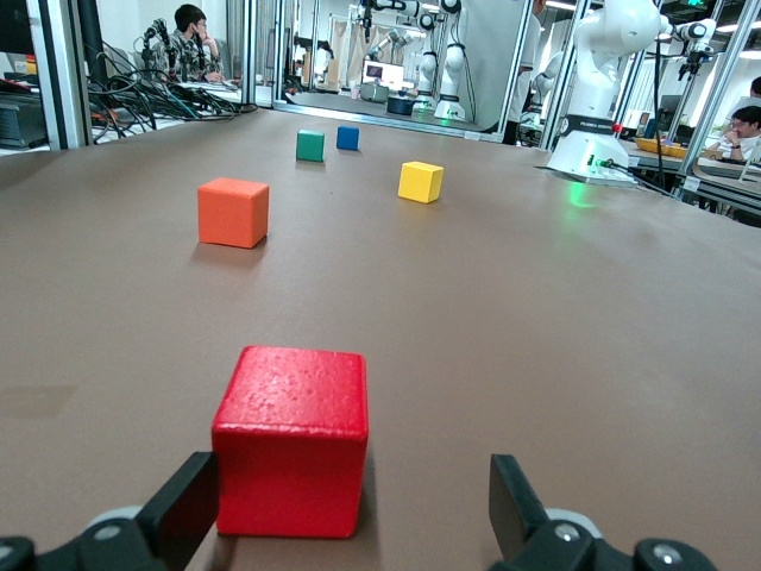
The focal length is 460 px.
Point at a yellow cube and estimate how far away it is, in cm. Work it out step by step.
Location: (421, 179)
Edges: (400, 178), (441, 186)
Size in the image = sqrt((441 - 400)^2 + (186 - 178)^2) = 42 px
Actual size ≈ 6.2 cm
Distance = focal length * actual size / size in the image = 460 * 6.2 / 42 = 67.9 cm
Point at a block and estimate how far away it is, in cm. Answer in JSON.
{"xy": [289, 428], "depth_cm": 14.4}
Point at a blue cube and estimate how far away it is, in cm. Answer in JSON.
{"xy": [347, 142], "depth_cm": 108.4}
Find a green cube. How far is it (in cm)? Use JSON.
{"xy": [310, 143], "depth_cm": 87.0}
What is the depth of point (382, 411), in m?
0.233
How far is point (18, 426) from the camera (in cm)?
18.9
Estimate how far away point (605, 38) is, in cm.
105.2
